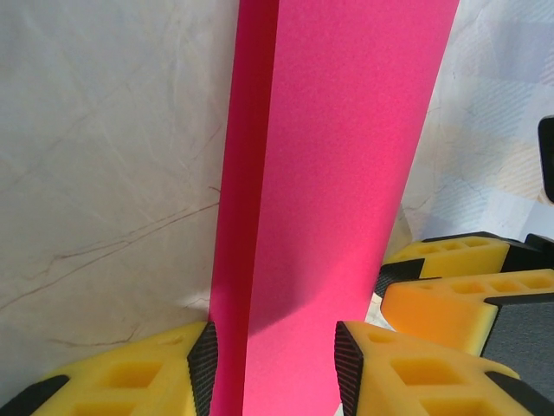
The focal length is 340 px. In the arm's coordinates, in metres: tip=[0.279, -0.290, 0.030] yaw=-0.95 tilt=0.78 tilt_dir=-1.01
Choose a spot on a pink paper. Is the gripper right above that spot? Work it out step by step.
Pink paper: pixel (357, 64)
Going straight down, the gripper lands at: (264, 329)
Gap right in the picture ~ 0.035 m
Gap up in the picture ~ 0.066 m
Picture right, in the arm's axes = (cos(yaw), sin(yaw)) = (cos(-0.95), sin(-0.95)) = (0.582, -0.813)
Picture up, in the arm's axes = (-sin(yaw), cos(yaw)) = (0.813, 0.582)
Move = gap right * picture right + gap up * picture up = 0.035 * (0.582, -0.813) + 0.066 * (0.813, 0.582) = (0.074, 0.010) m
Goal = tip + move = (0.279, -0.290) + (0.074, 0.010) = (0.353, -0.280) m
Distance to move = sqrt(0.074**2 + 0.010**2) = 0.075 m
Lined up (within 0.02 m)? 0.075 >= 0.02, so no
